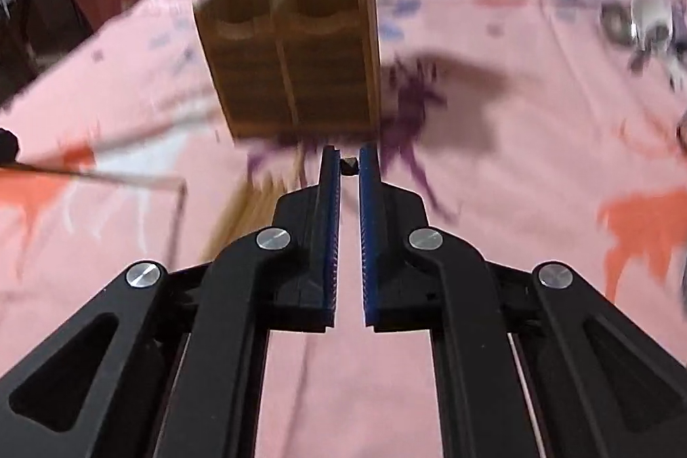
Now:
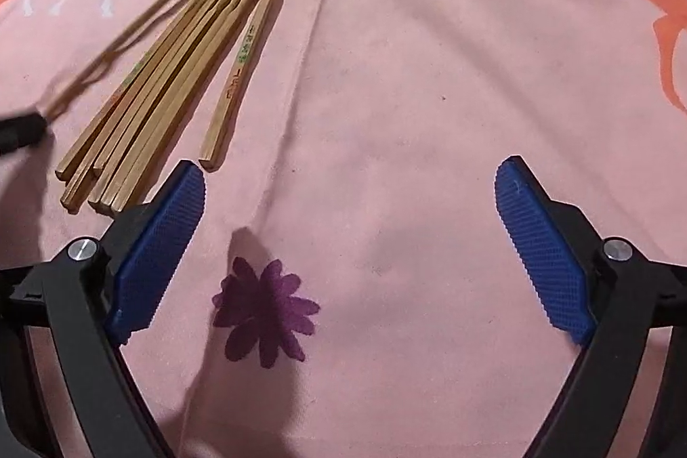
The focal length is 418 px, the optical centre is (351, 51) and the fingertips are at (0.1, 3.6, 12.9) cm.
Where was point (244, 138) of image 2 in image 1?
[271, 381]
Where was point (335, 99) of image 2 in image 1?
[335, 354]
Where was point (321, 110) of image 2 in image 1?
[324, 365]
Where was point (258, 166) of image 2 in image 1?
[282, 405]
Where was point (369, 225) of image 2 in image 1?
[355, 444]
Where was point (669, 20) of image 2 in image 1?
[621, 248]
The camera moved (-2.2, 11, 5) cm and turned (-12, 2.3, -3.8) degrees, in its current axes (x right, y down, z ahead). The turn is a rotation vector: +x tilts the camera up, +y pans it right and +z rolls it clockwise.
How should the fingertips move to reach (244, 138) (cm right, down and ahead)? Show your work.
Match in image 1: (271, 381)
Lens distortion: too large to triangulate
Depth ≈ 16.0 cm
Right of the camera ≈ -4.3 cm
Down from the camera ≈ 3.5 cm
From the fingertips = (right, down, depth) − fingertips = (-4.3, 3.5, 16.0) − (0.1, 3.6, 12.9) = (-4.4, -0.1, 3.1) cm
If I closed now, would that point be between the fingertips? no
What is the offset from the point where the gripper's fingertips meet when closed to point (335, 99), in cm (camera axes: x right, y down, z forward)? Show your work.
Match in image 1: (335, 354)
Lens distortion: too large to triangulate
Depth ≈ 17.5 cm
Right of the camera = (x − centre x) × depth ÷ focal length = (335 − 351) × 17.5 ÷ 418 = -0.7 cm
Down from the camera = (y − centre y) × depth ÷ focal length = (99 − 51) × 17.5 ÷ 418 = 2.0 cm
From the fingertips = (right, down, depth) − fingertips = (-0.7, 2.0, 17.5) − (0.1, 3.6, 12.9) = (-0.8, -1.6, 4.6) cm
If I closed now, would that point be between the fingertips? no
